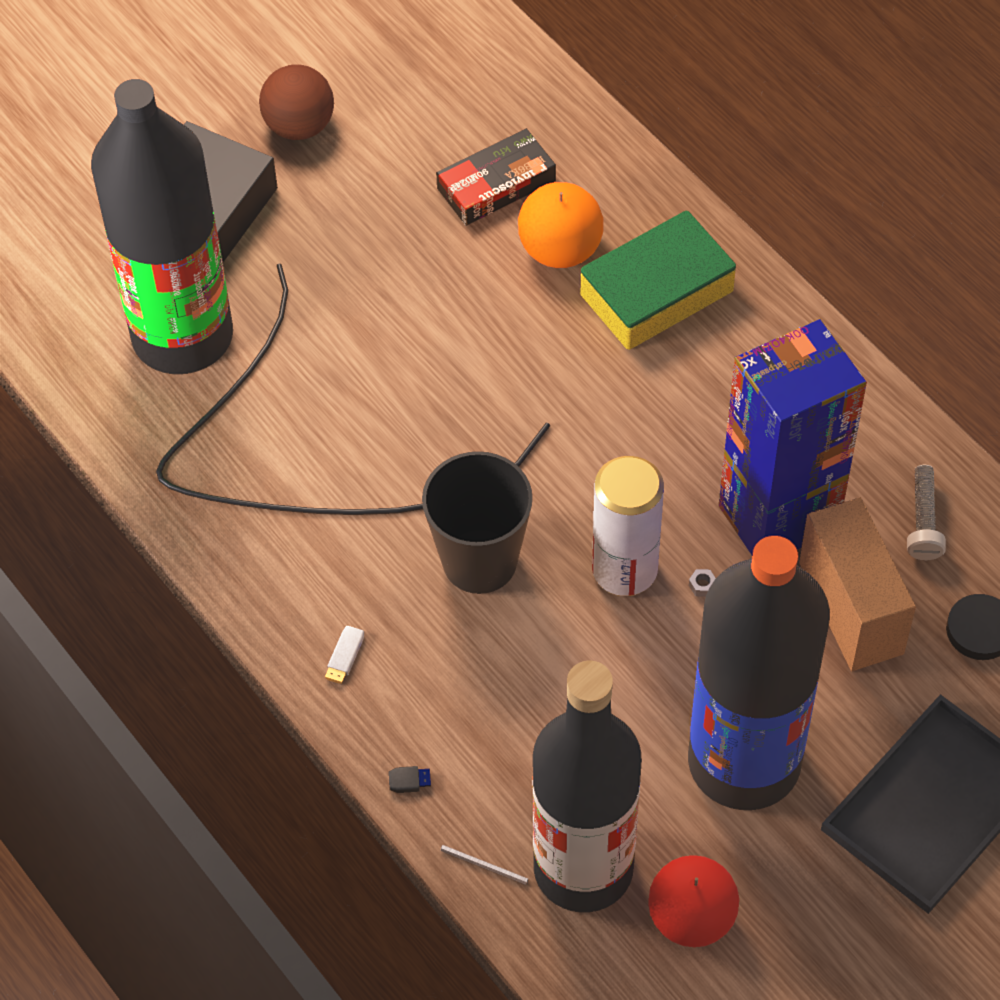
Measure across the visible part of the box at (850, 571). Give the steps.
Actual size ≈ 13.0 cm
Opposite edges: (821, 509), (892, 657)
Size in pixels = √((892 − 821)² + (657 − 509)²) = 164 px
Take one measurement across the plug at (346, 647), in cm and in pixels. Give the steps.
Actual size ≈ 4.7 cm
Opposite edges: (333, 681), (355, 628)
Size in pixels = √((355 − 333)² + (681 − 628)²) = 57 px
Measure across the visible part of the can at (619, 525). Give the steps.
Actual size ≈ 5.2 cm
Opposite edges: (593, 524), (660, 527)
Size in pixels = √((660 − 593)² + (527 − 524)²) = 67 px
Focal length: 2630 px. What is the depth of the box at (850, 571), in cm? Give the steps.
Distance from the camera = focal length × actual size ÷ size in pixels = 2630 × 13.0 ÷ 164 = 208.5 cm
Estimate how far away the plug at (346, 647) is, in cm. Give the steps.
Distance from the camera = focal length × actual size ÷ size in pixels = 2630 × 4.7 ÷ 57 = 216.9 cm
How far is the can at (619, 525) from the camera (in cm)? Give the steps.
Distance from the camera = focal length × actual size ÷ size in pixels = 2630 × 5.2 ÷ 67 = 204.1 cm
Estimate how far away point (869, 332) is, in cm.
322.3
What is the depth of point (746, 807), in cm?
200.1
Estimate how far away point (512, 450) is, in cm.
217.9
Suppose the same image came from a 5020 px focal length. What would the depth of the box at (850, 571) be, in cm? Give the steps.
Distance from the camera = focal length × actual size ÷ size in pixels = 5020 × 13.0 ÷ 164 = 397.9 cm
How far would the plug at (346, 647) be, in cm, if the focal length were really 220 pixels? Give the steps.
Distance from the camera = focal length × actual size ÷ size in pixels = 220 × 4.7 ÷ 57 = 18.1 cm
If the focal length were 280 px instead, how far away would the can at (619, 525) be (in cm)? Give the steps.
Distance from the camera = focal length × actual size ÷ size in pixels = 280 × 5.2 ÷ 67 = 21.7 cm
